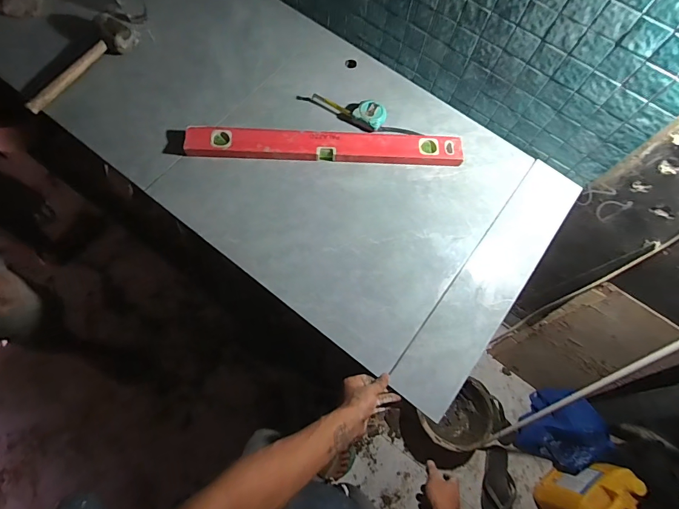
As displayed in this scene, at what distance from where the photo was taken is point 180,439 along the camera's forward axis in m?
1.277

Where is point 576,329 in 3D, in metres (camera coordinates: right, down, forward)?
(0.736, 0.233, 1.204)

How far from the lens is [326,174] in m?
0.797

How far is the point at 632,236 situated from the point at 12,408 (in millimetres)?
1909

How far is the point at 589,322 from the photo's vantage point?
116.0 cm

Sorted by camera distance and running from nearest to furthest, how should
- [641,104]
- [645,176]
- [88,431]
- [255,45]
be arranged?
[641,104], [645,176], [255,45], [88,431]

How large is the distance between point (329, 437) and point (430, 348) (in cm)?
26.0

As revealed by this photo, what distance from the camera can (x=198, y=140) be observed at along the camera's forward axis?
78.4 cm

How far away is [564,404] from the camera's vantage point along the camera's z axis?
136.7 cm

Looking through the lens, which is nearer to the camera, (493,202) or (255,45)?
(493,202)

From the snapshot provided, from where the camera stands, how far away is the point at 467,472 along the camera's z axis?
139.8 cm

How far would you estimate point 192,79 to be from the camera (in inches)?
34.03

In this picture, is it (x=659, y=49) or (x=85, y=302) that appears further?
(x=85, y=302)

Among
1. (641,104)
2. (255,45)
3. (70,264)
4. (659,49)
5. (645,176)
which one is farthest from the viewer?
(70,264)

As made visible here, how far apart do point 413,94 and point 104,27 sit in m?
0.704

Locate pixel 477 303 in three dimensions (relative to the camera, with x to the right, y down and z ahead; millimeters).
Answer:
(264, 94, 736)

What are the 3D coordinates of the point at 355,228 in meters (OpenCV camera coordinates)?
(0.031, -0.051, 0.760)

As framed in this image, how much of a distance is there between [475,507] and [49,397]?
5.036 feet

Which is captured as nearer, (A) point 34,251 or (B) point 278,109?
(B) point 278,109

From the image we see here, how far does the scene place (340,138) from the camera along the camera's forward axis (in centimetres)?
80.1

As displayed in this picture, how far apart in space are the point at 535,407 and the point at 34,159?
2233 millimetres

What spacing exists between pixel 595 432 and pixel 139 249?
174.2 cm

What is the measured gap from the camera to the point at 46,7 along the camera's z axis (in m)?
0.890
